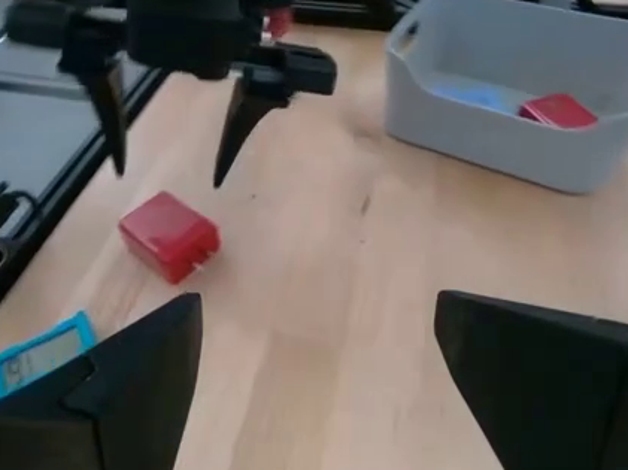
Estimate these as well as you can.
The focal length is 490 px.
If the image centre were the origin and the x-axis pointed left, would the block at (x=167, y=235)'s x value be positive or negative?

positive

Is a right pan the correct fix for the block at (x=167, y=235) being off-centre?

no

